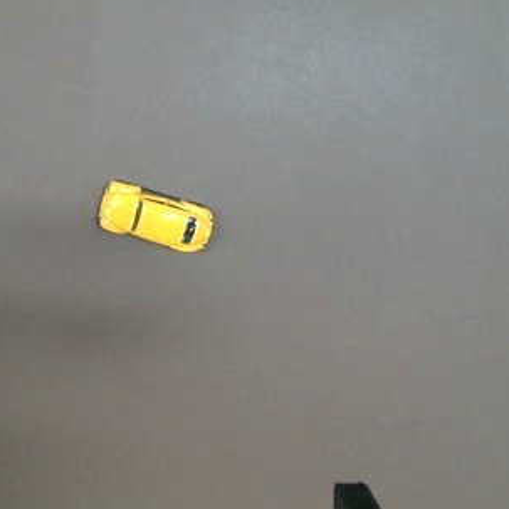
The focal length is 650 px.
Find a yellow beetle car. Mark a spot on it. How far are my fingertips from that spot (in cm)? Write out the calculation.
Where the fingertips would meet: pixel (144, 494), depth ≈ 16.4 cm
Yellow beetle car: pixel (136, 212), depth ≈ 59.8 cm
Ahead = object depth - fingertip depth = 59.8 - 16.4 = 43.4 cm
Right of the fingertips ≈ -3.5 cm
Down from the fingertips ≈ -10.1 cm
Total distance = √(ahead² + right² + down²) = √(43.4² + (-3.5)² + (-10.1)²) = 44.7 cm
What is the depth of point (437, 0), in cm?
58.8
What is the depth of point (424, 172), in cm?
61.8
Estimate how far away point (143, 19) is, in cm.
60.2
